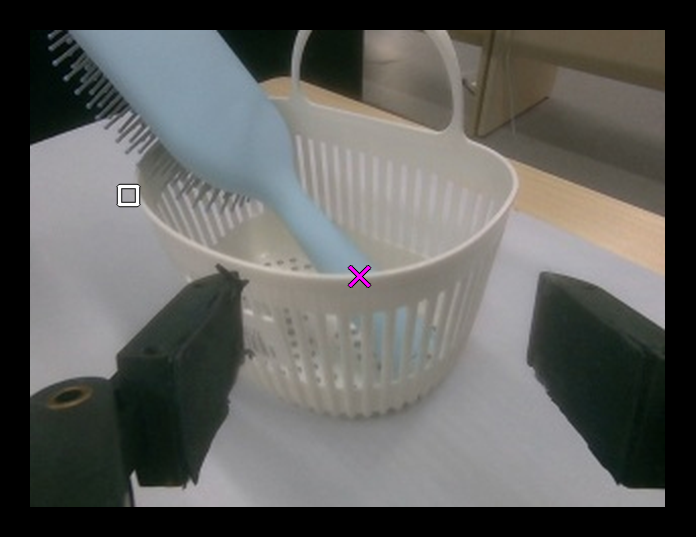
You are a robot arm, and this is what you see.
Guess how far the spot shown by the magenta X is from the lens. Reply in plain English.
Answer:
Its depth is about 141mm.
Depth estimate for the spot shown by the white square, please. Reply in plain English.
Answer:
The camera is 363mm from the spot shown by the white square.
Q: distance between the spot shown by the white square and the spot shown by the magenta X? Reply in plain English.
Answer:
I'd say 296mm.
